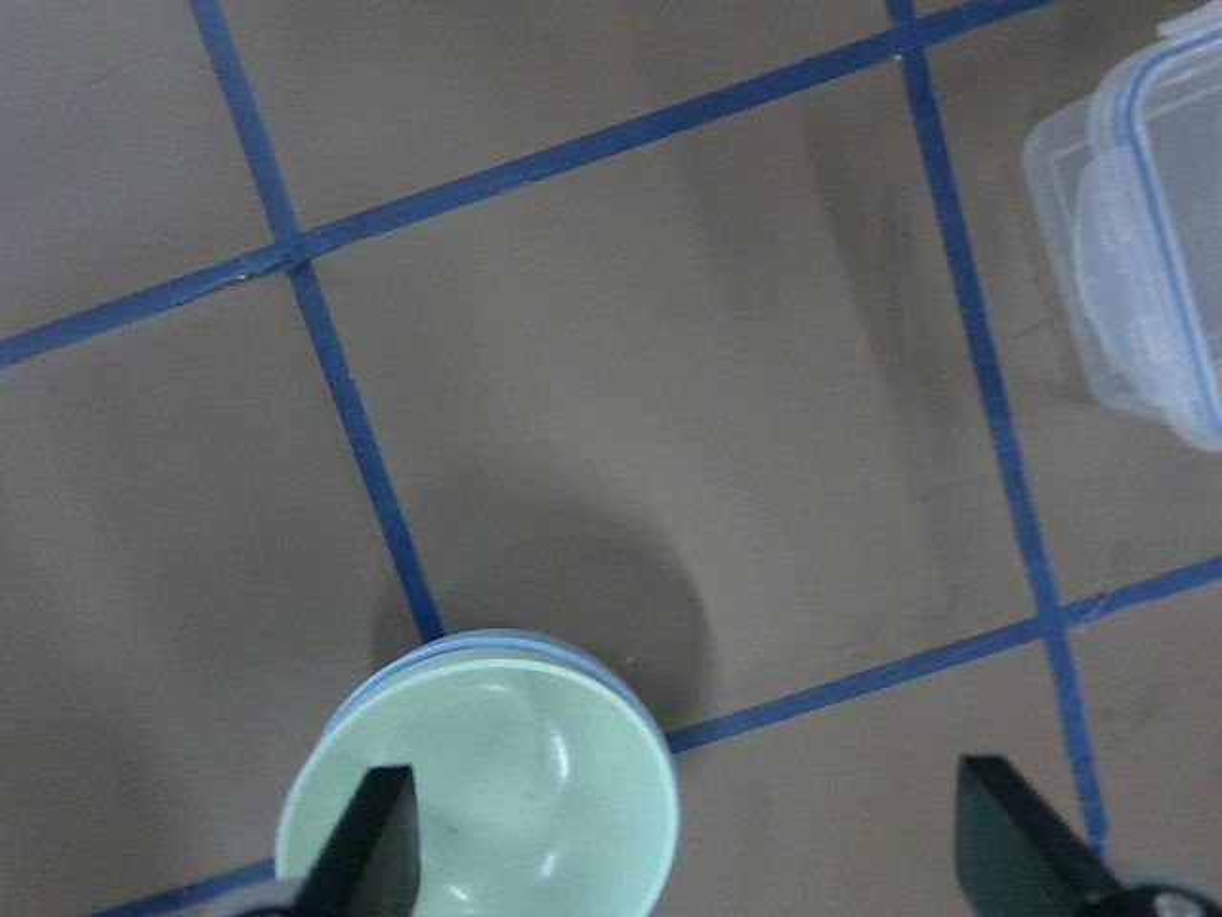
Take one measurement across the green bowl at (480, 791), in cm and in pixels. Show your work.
Actual size ≈ 12.6 cm
Edge pixels: (300, 773), (674, 773)
Size in the image = 674 − 300 = 374 px
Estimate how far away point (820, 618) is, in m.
0.363
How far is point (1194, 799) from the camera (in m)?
0.381
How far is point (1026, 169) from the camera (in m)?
0.334
